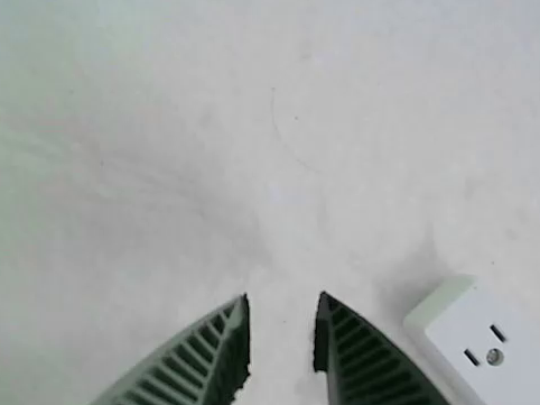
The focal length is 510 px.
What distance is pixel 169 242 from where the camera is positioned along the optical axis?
0.169 meters

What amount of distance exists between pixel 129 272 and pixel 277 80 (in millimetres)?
81

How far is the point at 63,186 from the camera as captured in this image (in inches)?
6.67

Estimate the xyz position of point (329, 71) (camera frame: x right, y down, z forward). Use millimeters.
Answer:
(20, -45, 176)

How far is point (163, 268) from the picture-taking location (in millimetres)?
168

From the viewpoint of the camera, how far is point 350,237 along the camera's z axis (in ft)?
0.565

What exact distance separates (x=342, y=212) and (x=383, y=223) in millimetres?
15

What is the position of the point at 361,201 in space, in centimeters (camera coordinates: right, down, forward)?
(3.1, 0.0, 17.3)

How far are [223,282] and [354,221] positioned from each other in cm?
4.9

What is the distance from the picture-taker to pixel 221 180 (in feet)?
0.564

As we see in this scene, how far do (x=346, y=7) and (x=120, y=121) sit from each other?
86mm

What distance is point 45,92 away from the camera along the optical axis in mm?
172

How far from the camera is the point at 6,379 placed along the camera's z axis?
164 mm

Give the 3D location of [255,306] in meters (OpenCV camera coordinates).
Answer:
(-0.005, 0.035, 0.169)

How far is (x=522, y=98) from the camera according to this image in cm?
17.4

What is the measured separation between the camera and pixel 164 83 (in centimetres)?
17.4

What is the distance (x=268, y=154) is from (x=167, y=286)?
5.6 centimetres

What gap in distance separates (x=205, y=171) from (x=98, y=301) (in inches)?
2.18
